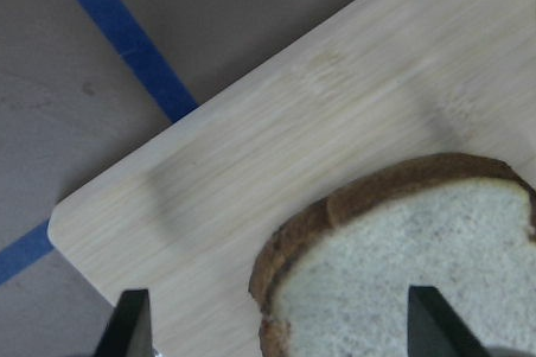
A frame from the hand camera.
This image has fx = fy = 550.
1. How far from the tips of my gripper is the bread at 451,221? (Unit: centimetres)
6.0
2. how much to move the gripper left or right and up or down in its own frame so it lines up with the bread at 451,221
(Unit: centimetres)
right: 5.4 / up: 2.3
